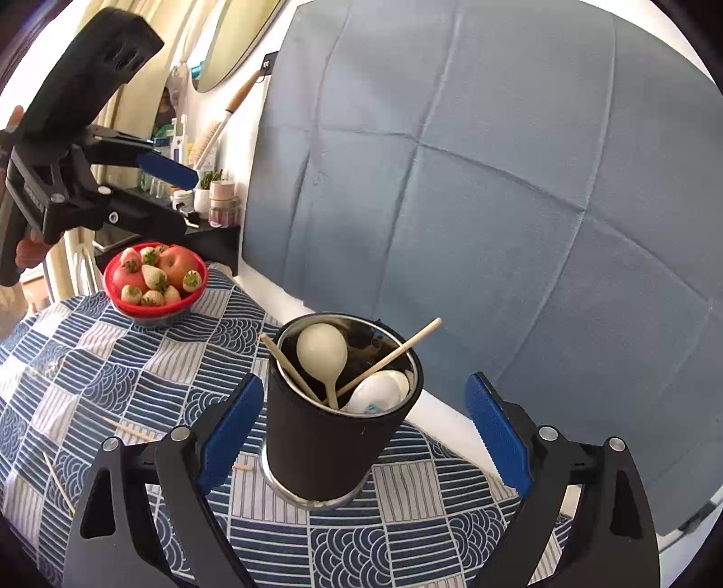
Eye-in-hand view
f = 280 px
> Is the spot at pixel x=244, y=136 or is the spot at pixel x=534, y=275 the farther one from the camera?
the spot at pixel x=244, y=136
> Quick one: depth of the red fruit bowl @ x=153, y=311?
29.2 centimeters
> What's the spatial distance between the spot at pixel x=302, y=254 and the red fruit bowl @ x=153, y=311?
26.2 centimeters
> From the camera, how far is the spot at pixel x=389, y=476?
26.2 centimeters
